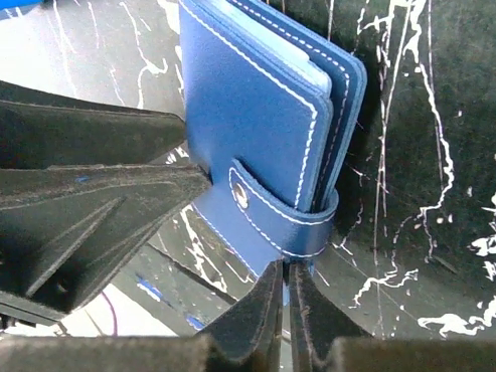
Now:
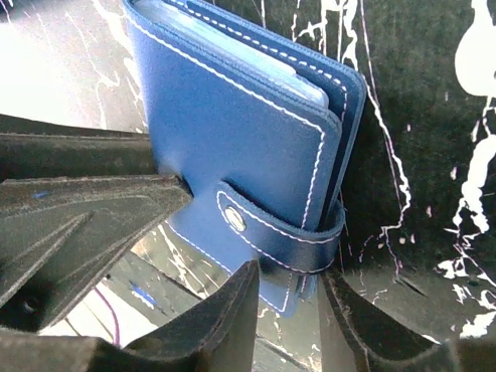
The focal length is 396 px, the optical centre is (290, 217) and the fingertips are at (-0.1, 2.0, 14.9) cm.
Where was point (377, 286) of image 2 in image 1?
[409, 266]
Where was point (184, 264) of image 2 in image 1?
[203, 253]
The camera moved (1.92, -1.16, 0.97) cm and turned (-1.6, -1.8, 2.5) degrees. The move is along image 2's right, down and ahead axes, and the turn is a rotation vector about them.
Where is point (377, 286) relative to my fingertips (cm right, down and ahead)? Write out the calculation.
Same point in image 1: (409, 266)
Lens distortion: small
Without the rotation = (409, 266) rotated by (1.6, 1.8, -2.5) degrees = (424, 250)
Shift in x = 424 − 377 = 47 px
Pixels from centre = 424 − 290 = 134 px
Depth = (focal length × move right − pixels from centre × move ahead) / shift = (396 × 1.92 − 134 × 0.97) / 47 = (760.32 − 129.98) / 47 = 630.34 / 47 = 13.4 cm
Right of the camera = (x − centre x) × depth / focal length = (377 − 290) × 13.4 / 396 = 2.9 cm
Down from the camera = (y − centre y) × depth / focal length = (286 − 217) × 13.4 / 396 = 2.3 cm
From the fingertips = (right, down, depth) − fingertips = (2.9, 2.3, 13.4) − (-0.1, 2.0, 14.9) = (3.0, 0.3, -1.5) cm
Is that point where the fingertips would close? maybe
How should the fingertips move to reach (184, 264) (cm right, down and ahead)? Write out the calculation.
Same point in image 1: (203, 253)
Lens distortion: small
Without the rotation = (203, 253) rotated by (1.6, 1.8, -2.5) degrees = (218, 245)
Shift in x = 218 − 184 = 34 px
Pixels from centre = 218 − 290 = -72 px
Depth = (focal length × move right − pixels from centre × move ahead) / shift = (396 × 1.92 − (-72) × 0.97) / 34 = (760.32 − (-69.84)) / 34 = 830.16 / 34 = 24.4 cm
Right of the camera = (x − centre x) × depth / focal length = (184 − 290) × 24.4 / 396 = -6.5 cm
Down from the camera = (y − centre y) × depth / focal length = (264 − 217) × 24.4 / 396 = 2.9 cm
From the fingertips = (right, down, depth) − fingertips = (-6.5, 2.9, 24.4) − (-0.1, 2.0, 14.9) = (-6.4, 0.9, 9.5) cm
Is that point where the fingertips would close? no
